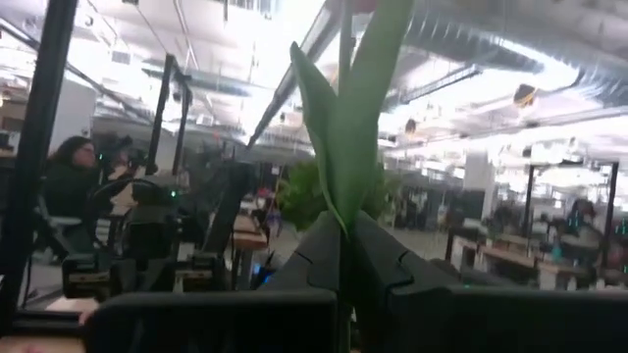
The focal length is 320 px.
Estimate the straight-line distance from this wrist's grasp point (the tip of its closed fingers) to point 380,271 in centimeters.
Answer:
4.1

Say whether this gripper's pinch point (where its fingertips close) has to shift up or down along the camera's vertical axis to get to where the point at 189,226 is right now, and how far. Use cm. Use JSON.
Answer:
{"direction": "down", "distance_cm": 6.5}

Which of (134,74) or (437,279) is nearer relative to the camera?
(437,279)

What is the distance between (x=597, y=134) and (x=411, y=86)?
2.094 m

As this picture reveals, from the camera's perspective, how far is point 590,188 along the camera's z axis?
3257 mm

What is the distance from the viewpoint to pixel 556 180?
3.443 m

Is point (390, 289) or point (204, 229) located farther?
point (204, 229)

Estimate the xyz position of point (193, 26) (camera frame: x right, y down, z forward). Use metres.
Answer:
(-1.303, -1.617, 3.481)

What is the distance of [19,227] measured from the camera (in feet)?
1.921

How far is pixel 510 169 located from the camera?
3.735 meters

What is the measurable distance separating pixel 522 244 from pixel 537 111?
5.265 ft

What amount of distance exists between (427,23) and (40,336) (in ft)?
10.064

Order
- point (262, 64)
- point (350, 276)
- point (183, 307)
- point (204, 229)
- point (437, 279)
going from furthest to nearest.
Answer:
point (262, 64), point (204, 229), point (350, 276), point (437, 279), point (183, 307)

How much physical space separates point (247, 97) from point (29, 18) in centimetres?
223.8

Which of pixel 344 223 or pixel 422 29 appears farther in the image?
pixel 422 29

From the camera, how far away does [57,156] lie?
6.984ft

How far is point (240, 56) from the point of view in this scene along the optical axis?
3757 mm

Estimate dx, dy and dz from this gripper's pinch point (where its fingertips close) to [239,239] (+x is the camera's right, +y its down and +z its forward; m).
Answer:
(-0.427, 0.356, 1.720)

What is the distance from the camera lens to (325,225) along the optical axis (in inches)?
3.57

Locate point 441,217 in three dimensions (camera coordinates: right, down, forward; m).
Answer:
(1.612, 0.538, 3.997)

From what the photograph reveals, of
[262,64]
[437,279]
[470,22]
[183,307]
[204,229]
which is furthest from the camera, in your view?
[262,64]

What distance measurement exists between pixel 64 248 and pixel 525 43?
3.422 meters

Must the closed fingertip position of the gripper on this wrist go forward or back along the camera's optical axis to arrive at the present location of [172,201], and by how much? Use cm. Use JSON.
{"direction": "forward", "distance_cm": 35.8}

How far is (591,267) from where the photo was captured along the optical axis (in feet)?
9.585

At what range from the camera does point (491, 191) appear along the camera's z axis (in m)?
3.738

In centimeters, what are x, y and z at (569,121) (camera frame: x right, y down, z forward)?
(296.8, -61.4, 365.1)

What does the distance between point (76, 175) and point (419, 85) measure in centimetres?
366.4
